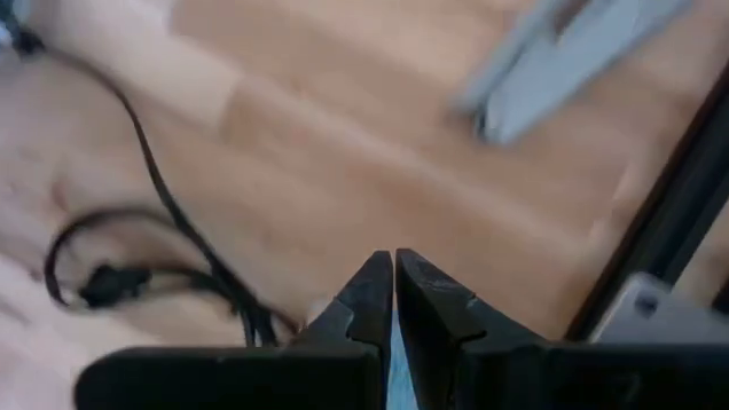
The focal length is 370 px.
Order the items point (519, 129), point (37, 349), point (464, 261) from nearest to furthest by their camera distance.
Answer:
point (519, 129)
point (464, 261)
point (37, 349)

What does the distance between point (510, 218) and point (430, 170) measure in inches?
1.87

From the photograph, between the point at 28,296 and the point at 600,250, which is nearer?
the point at 600,250

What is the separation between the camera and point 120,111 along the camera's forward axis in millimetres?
210

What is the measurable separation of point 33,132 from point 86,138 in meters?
0.033

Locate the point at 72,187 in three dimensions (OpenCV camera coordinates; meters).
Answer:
(-0.168, -0.010, 0.215)

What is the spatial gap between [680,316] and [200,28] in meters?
0.273

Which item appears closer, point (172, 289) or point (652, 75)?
point (652, 75)

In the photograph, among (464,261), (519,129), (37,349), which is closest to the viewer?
(519,129)

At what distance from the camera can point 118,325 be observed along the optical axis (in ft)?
0.713

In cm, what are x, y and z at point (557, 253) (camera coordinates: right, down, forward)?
(9.8, 2.5, 18.9)

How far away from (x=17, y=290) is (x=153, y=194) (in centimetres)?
10.6

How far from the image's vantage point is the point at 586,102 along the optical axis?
18.4 centimetres

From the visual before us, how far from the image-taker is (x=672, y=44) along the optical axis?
17.8 centimetres

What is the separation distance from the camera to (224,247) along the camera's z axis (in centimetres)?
20.8

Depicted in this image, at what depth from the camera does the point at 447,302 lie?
72mm

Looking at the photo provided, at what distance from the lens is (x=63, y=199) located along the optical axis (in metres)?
0.216

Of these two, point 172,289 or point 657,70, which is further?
point 172,289

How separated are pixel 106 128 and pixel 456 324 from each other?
0.746 feet

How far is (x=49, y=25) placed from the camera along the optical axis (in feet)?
0.691

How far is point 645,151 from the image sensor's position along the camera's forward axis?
0.597ft

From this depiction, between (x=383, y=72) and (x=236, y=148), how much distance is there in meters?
0.088

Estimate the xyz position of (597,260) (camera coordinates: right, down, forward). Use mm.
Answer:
(117, 28, 187)
